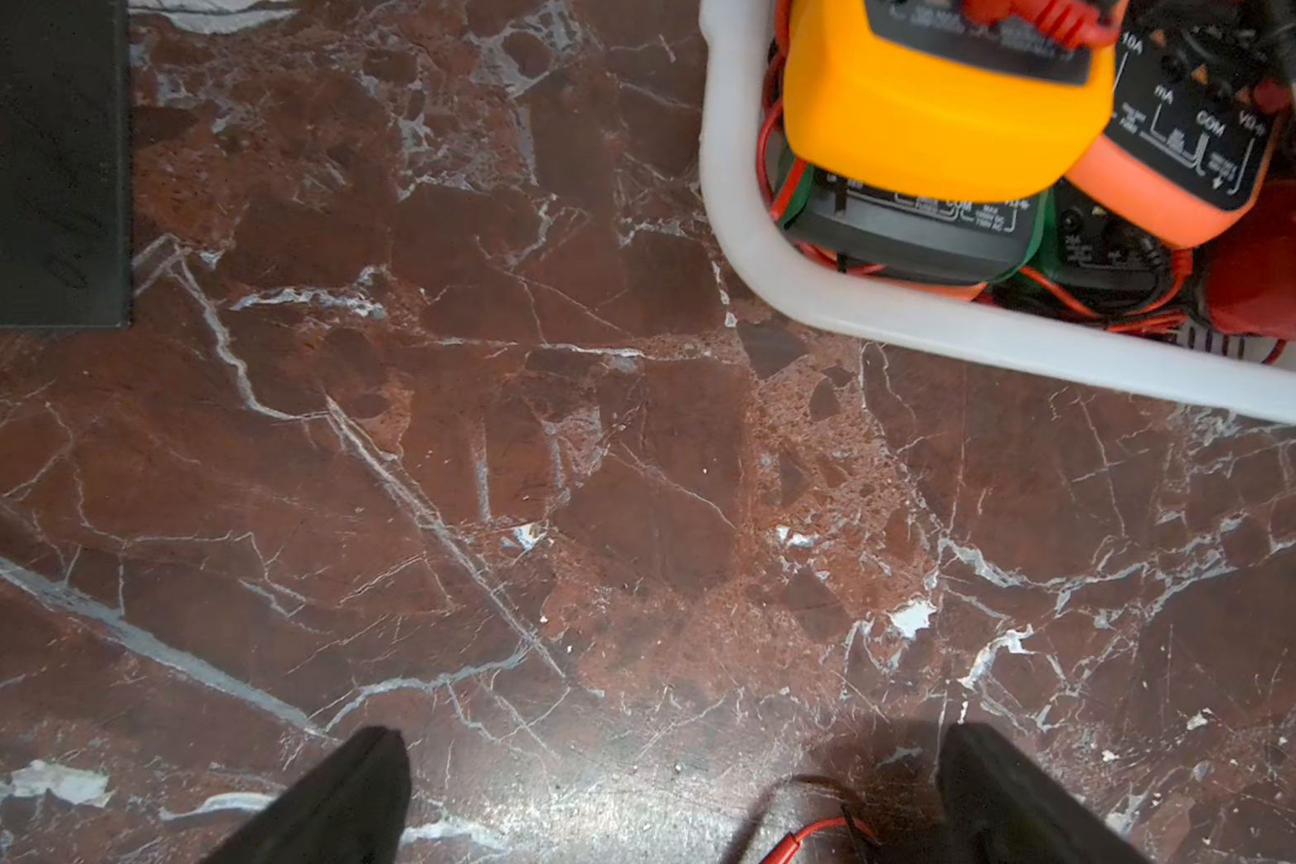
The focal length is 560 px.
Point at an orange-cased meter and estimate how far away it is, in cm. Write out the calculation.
Position in the image: (938, 107)
Edge pixels: (788, 53), (1112, 89)
Span in the image = sqrt((1112 - 788)^2 + (89 - 53)^2) = 326 px
Actual span ≈ 6.5 cm
Distance = focal length * actual span / span in the image = 560 * 6.5 / 326 = 11.2 cm
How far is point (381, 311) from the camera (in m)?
0.221
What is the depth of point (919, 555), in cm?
25.2
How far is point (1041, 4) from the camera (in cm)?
10.3
